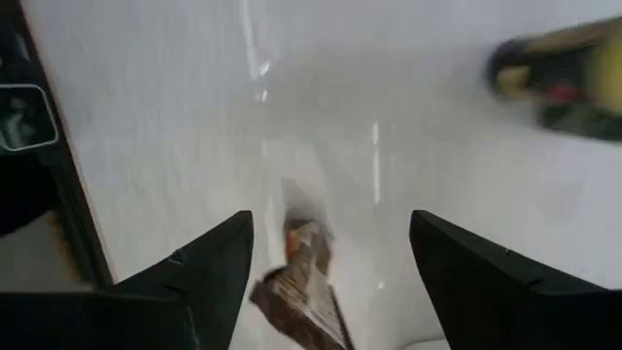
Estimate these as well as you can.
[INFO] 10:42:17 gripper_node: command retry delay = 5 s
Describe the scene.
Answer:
A blurry view looks down on a glossy white surface, with two black gripper fingers at the bottom edge. A crumpled-looking brown item lies between the fingers, and a dark green and yellowish object sits at the upper right. A dark edge with a pale-outlined rounded shape runs along the left side.
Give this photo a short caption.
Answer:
Gripper above items on a white surface
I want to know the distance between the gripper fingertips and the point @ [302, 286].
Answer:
Close to 112 millimetres.
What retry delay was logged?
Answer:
The logged retry delay was 5 s.
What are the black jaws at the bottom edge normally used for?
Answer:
They are normally used for gripping and picking up objects.
